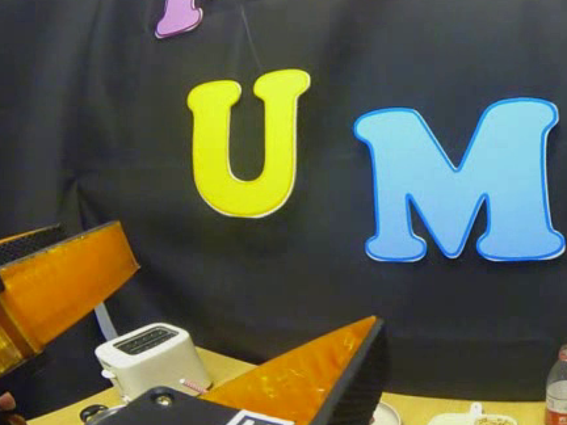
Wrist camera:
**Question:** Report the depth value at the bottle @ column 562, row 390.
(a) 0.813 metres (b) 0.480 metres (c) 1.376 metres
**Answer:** (b)

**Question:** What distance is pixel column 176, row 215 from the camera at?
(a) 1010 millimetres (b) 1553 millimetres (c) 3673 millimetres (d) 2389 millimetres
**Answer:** (a)

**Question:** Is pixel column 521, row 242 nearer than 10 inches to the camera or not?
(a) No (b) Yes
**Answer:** (a)

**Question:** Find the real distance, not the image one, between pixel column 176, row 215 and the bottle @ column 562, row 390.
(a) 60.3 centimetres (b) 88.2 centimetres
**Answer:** (b)

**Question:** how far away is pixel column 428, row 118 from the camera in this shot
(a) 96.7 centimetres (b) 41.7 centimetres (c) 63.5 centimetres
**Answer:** (c)

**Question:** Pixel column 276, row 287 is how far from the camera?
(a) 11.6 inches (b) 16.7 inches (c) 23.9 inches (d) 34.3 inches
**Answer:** (d)

